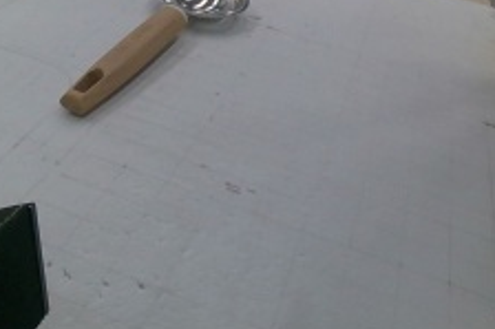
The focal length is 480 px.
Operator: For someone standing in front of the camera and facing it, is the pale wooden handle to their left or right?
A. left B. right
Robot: B. right
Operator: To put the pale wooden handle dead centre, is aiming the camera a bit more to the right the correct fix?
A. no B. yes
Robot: A. no
